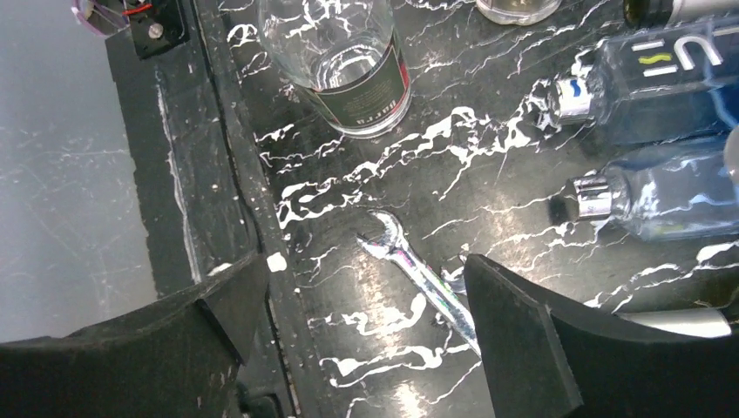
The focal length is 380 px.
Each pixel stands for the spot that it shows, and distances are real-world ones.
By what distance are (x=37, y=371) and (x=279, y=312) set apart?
337 mm

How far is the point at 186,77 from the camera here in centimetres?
44.0

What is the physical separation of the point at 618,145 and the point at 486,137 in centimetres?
10.9

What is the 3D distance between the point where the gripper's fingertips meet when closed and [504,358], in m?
0.06

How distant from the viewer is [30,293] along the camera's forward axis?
0.44m

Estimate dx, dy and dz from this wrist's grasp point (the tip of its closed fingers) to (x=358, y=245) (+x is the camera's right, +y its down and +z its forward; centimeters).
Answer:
(-0.9, 1.2, 21.1)

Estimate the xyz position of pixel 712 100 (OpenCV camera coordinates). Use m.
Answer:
(0.232, -0.076, 0.253)

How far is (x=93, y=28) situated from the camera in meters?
0.48

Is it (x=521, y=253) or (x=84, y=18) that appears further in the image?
(x=84, y=18)

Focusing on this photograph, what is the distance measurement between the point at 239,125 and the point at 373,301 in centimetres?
24.0

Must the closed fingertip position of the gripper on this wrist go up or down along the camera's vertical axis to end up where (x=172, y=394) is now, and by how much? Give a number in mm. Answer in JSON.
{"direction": "down", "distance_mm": 20}

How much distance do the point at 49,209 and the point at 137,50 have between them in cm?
22.2

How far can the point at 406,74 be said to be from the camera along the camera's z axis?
0.32 m

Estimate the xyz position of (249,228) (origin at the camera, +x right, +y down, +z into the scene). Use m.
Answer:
(-0.126, 0.016, 0.394)

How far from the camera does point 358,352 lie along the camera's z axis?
0.35 meters

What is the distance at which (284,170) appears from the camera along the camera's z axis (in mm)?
392

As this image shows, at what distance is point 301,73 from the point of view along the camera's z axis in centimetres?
25.8

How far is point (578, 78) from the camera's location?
0.914 ft

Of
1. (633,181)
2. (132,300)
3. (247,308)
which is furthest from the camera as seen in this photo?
(132,300)

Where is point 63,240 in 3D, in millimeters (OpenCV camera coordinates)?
(-365, 33, 444)

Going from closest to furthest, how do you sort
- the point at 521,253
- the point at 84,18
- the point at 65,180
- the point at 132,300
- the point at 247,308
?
1. the point at 247,308
2. the point at 521,253
3. the point at 132,300
4. the point at 65,180
5. the point at 84,18

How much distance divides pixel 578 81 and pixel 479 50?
11.3 centimetres

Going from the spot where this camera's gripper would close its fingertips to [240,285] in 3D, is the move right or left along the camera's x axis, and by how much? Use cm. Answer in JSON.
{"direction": "left", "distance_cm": 3.9}

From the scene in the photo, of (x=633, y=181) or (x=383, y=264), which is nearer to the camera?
(x=633, y=181)

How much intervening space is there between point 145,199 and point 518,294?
0.44m

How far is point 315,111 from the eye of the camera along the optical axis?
39.3 cm

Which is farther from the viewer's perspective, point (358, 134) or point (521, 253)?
point (358, 134)
